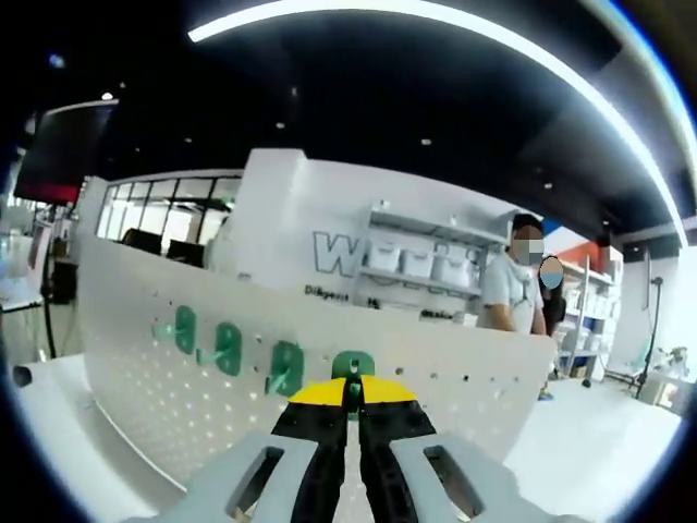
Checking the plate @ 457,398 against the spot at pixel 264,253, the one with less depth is the plate @ 457,398.
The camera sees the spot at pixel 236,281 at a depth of 0.16 m.
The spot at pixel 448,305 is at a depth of 2.52 m.
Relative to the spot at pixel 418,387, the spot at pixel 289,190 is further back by 2.41 m.
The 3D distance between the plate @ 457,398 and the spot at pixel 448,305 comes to 2.61 m.
